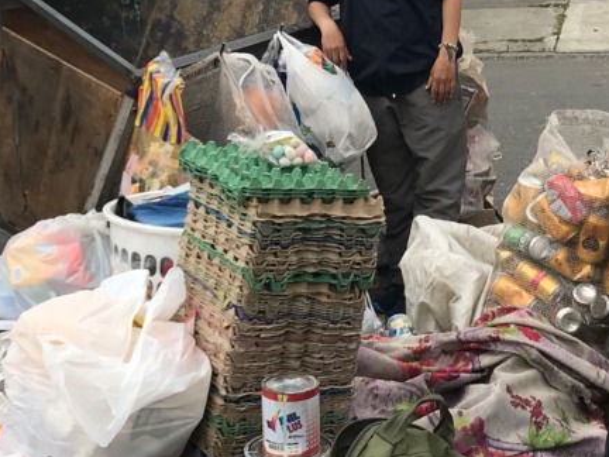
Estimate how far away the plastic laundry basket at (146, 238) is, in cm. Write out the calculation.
Opposite edges: (106, 230), (182, 230)
True span ~ 24.4 cm
Span in the image = 182 - 106 = 76 px
Focal length ~ 1530 px
Distance = focal length * true span / span in the image = 1530 * 24.4 / 76 = 491.2 cm
